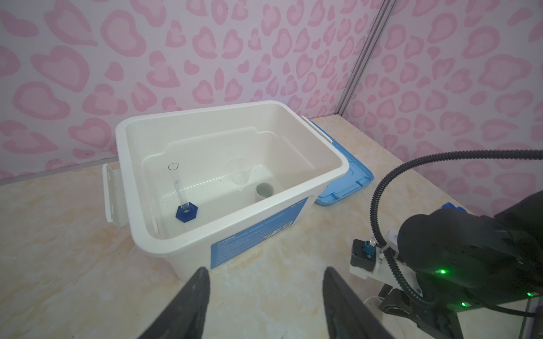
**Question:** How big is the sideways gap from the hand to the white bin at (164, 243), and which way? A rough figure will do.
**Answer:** left 4 inches

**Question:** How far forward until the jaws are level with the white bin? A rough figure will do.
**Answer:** 3 inches

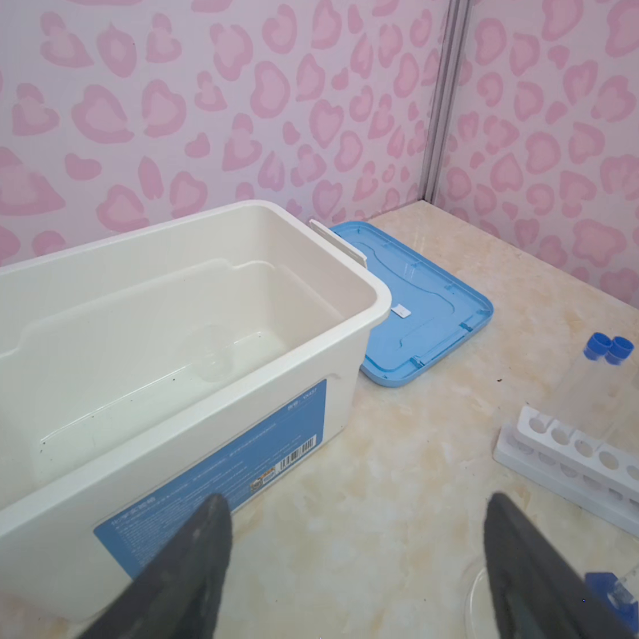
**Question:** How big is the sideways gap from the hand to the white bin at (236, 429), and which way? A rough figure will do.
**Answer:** left 3 inches

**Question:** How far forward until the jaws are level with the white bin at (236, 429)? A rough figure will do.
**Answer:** 6 inches

